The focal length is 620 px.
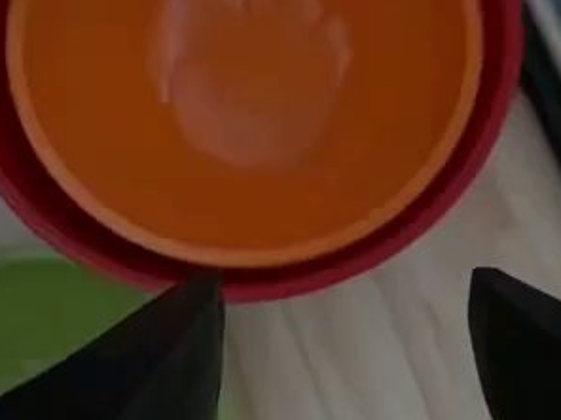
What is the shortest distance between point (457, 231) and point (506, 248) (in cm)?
3.1

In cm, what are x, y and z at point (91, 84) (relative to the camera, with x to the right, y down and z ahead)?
(-9.2, -6.1, 29.9)

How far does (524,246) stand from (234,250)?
0.196 metres

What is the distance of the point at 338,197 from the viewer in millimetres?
287

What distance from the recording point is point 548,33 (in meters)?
0.385

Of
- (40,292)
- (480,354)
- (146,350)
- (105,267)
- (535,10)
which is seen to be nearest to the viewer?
(146,350)

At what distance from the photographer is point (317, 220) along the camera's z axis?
280mm

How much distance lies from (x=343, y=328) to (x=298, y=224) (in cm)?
10.3

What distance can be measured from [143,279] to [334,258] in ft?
0.270

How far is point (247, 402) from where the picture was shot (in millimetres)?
350

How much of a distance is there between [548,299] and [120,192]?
0.220 meters

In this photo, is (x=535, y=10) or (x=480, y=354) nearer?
(x=480, y=354)

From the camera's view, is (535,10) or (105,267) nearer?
(105,267)

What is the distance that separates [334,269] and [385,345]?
116 millimetres

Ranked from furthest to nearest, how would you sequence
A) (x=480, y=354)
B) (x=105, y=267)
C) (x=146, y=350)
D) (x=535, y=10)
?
(x=535, y=10), (x=105, y=267), (x=480, y=354), (x=146, y=350)

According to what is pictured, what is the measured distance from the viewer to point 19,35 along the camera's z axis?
0.900 ft

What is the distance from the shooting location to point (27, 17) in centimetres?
27.8

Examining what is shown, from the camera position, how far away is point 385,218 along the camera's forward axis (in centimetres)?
27.1

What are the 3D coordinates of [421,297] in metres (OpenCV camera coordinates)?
(0.082, 0.051, 0.362)

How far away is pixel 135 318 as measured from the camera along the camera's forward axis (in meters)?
0.085

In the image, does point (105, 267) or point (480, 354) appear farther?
point (105, 267)

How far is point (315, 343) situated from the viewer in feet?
1.168

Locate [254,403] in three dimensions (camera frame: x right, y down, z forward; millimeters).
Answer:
(-14, 109, 350)
